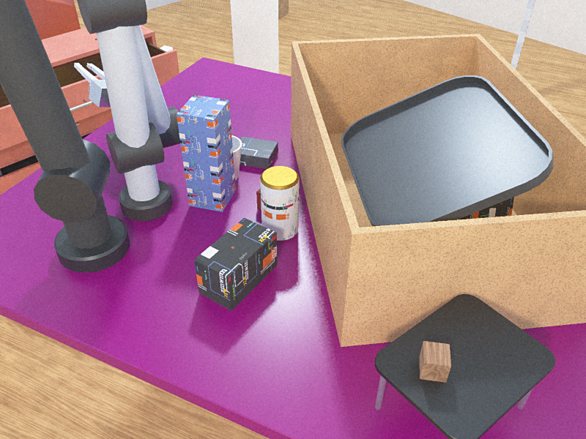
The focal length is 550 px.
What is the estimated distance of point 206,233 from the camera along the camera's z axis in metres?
1.004

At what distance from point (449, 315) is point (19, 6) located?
0.671 m

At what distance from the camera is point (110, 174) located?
114.3cm

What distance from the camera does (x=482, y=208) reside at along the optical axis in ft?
2.409

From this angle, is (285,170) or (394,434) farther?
(285,170)

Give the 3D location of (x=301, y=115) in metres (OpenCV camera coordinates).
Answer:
(0.016, -0.200, 1.059)

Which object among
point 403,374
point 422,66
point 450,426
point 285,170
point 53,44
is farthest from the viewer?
point 53,44

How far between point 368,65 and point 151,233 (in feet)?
1.868

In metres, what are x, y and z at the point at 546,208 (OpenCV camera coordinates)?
(0.433, -0.018, 0.944)

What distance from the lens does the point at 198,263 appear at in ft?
2.758

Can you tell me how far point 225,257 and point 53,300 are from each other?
0.287m

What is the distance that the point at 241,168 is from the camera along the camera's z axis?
45.79 inches

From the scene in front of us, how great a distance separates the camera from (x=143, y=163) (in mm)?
963

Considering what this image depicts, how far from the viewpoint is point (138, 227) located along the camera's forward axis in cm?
101.5

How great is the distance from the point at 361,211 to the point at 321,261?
0.160 meters

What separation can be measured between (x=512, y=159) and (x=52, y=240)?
0.775 m

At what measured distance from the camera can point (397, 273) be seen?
2.380 ft

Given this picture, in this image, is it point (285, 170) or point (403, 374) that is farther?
point (285, 170)

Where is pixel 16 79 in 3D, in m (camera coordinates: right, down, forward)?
(-0.362, -0.184, 0.725)

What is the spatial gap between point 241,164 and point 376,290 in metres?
0.528

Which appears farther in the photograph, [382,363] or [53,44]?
[53,44]

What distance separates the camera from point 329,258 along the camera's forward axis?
33.44 inches

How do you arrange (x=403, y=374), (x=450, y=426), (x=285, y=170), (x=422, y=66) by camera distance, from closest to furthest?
1. (x=450, y=426)
2. (x=403, y=374)
3. (x=285, y=170)
4. (x=422, y=66)
